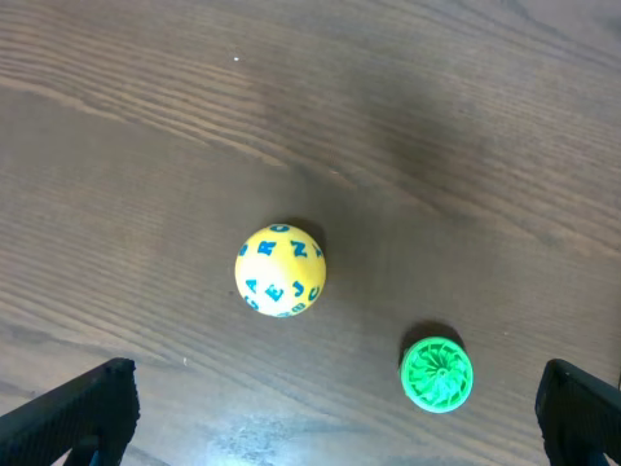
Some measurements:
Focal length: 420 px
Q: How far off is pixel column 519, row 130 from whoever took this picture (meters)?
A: I'd say 0.374 m.
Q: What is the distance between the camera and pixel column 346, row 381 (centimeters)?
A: About 32.1 cm from the camera.
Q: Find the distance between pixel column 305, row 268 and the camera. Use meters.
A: It's roughly 0.286 m from the lens.
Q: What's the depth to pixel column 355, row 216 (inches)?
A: I'd estimate 14.0 in.
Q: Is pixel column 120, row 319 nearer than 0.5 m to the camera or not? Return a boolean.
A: True
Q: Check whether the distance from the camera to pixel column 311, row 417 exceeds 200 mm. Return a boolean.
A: True
